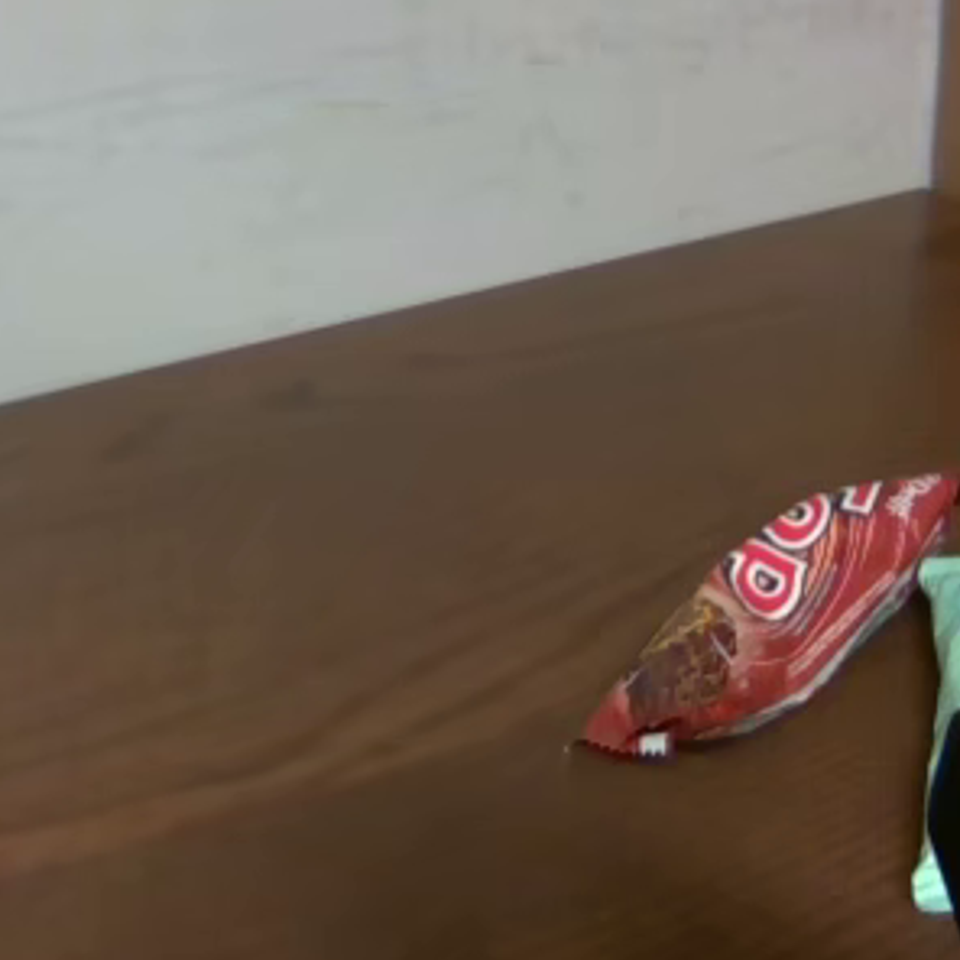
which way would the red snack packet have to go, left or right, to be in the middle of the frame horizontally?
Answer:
left
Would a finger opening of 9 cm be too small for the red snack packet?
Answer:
no
